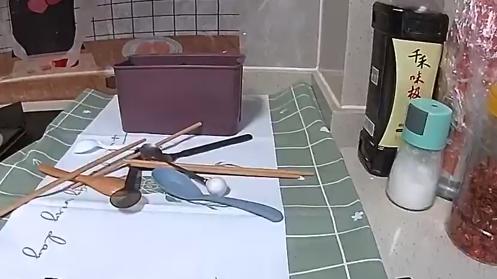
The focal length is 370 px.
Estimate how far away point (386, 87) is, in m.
0.391
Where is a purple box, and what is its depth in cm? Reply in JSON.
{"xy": [164, 94], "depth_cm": 51.6}
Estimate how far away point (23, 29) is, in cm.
64.5
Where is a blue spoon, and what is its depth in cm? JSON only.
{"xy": [171, 180], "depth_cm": 41.2}
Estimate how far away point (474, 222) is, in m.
0.299
